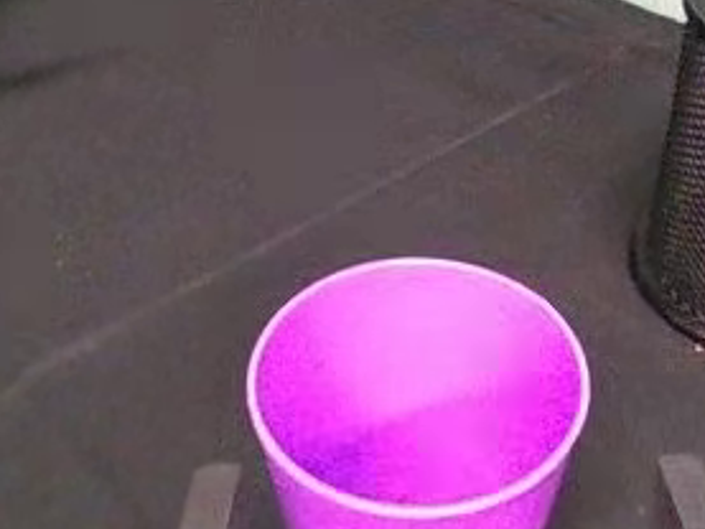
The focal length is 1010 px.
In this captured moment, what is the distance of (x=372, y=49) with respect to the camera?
452 mm

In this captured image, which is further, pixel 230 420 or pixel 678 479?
pixel 230 420

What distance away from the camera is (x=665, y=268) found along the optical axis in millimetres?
312

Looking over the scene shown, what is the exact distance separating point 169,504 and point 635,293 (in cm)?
15.8

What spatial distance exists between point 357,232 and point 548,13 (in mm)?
188

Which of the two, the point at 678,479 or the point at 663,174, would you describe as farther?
the point at 663,174

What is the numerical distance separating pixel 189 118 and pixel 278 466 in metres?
0.260

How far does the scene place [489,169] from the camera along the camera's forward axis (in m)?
0.379

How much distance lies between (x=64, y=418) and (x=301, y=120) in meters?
0.166

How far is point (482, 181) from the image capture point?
1.220ft

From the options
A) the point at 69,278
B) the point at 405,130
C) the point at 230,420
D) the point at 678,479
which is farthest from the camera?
the point at 405,130

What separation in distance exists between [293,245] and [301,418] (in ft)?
0.471

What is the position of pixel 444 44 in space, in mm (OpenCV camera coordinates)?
(42, -102, 454)

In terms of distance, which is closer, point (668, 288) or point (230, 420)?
point (230, 420)

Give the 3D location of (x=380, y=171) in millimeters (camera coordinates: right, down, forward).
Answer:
(11, -36, 379)

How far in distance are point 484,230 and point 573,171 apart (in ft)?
0.166

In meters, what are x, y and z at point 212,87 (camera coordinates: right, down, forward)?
(-0.060, -0.077, 0.428)

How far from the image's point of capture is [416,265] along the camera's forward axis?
0.204 metres

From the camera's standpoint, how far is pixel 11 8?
0.489 metres

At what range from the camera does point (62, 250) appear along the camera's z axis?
0.347 m

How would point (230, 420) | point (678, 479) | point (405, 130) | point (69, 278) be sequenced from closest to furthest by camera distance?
point (678, 479)
point (230, 420)
point (69, 278)
point (405, 130)

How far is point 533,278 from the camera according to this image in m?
0.331

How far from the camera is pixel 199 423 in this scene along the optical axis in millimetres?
288
